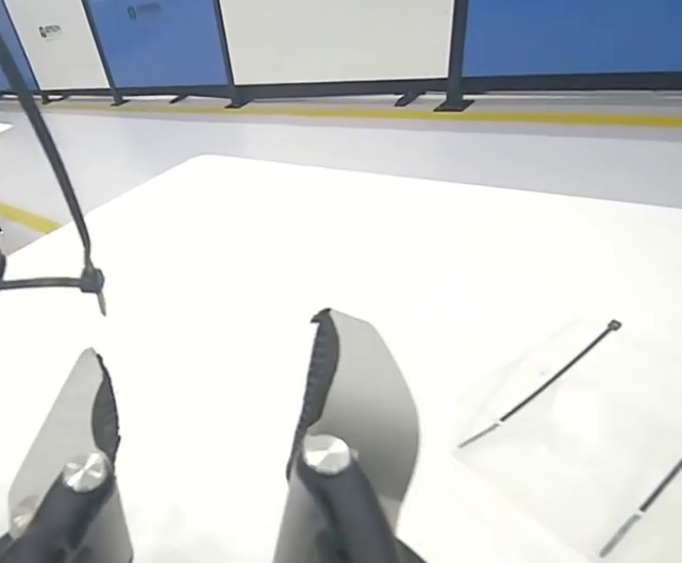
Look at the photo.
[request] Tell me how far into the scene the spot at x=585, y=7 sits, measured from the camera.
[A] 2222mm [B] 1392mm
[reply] [A] 2222mm
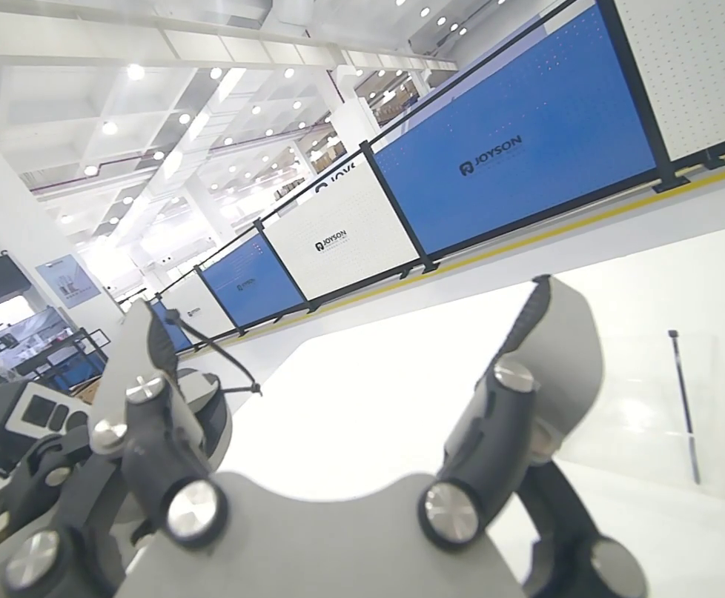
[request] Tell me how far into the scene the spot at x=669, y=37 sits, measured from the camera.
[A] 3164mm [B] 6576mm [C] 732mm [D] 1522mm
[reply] [D] 1522mm
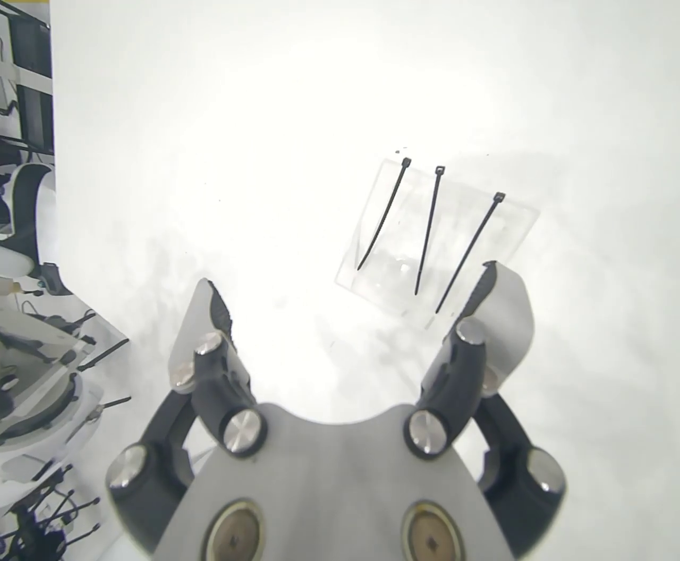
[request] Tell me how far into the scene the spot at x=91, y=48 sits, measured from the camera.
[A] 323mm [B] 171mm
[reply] [A] 323mm
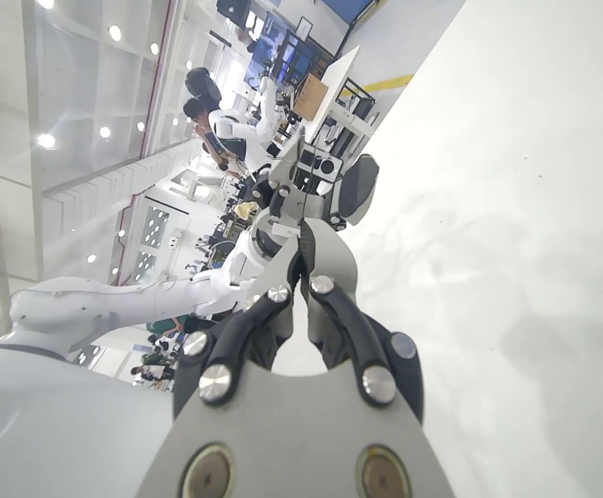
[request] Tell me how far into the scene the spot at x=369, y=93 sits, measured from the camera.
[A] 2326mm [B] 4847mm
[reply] [A] 2326mm
